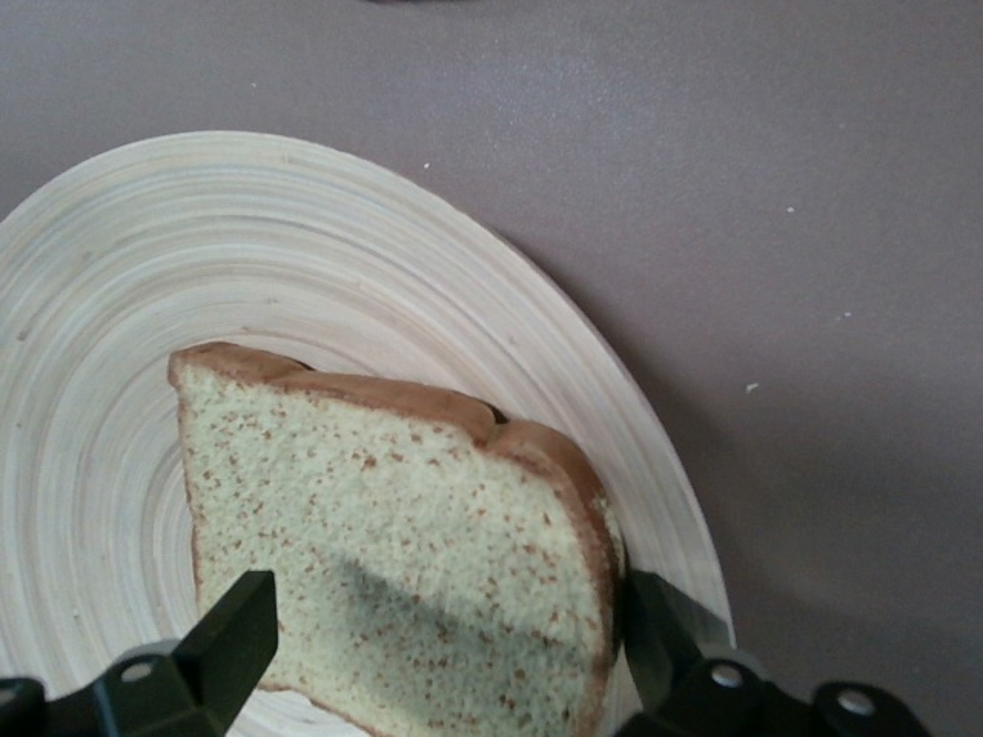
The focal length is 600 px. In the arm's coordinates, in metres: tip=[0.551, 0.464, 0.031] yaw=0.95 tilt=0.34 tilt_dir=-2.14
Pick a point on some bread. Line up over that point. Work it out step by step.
Bread: pixel (400, 521)
Where the gripper would land: (456, 587)
Gap right in the image ≈ -0.012 m
Gap up in the image ≈ 0.021 m
Image right, in the arm's axes = (cos(yaw), sin(yaw)) = (cos(0.95), sin(0.95)) = (0.582, 0.813)
Image up, in the arm's axes = (-sin(yaw), cos(yaw)) = (-0.813, 0.582)
Move = gap right × image right + gap up × image up = -0.012 × (0.582, 0.813) + 0.021 × (-0.813, 0.582) = (-0.024, 0.002) m
Goal = tip + move = (0.551, 0.464) + (-0.024, 0.002) = (0.527, 0.466) m
Length of the move = √((-0.024)² + 0.002²) = 0.024 m
Lined up before moving (within 0.02 m)? 0.024 ≥ 0.02, so no
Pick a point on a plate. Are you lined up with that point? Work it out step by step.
Plate: pixel (307, 261)
Where the gripper would land: (456, 587)
Gap right in the image ≈ -0.042 m
Gap up in the image ≈ 0.089 m
Image right, in the arm's axes = (cos(yaw), sin(yaw)) = (cos(0.95), sin(0.95)) = (0.582, 0.813)
Image up, in the arm's axes = (-sin(yaw), cos(yaw)) = (-0.813, 0.582)
Move = gap right × image right + gap up × image up = -0.042 × (0.582, 0.813) + 0.089 × (-0.813, 0.582) = (-0.097, 0.018) m
Goal = tip + move = (0.551, 0.464) + (-0.097, 0.018) = (0.454, 0.482) m
Length of the move = √((-0.097)² + 0.018²) = 0.099 m
Lined up (within 0.02 m)? 0.099 ≥ 0.02, so no
